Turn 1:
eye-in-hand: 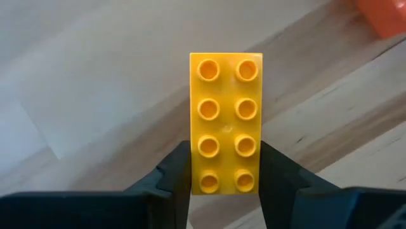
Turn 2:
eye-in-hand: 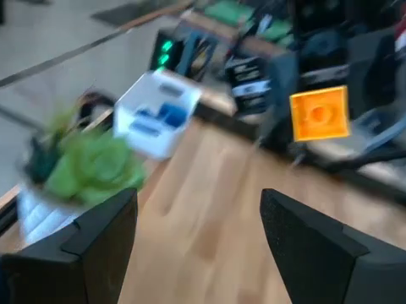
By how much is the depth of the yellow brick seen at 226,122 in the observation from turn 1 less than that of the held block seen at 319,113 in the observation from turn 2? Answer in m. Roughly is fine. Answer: 0.11
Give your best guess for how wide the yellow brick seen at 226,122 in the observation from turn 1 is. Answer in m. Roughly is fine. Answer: 0.03
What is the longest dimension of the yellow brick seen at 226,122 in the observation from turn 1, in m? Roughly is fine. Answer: 0.06
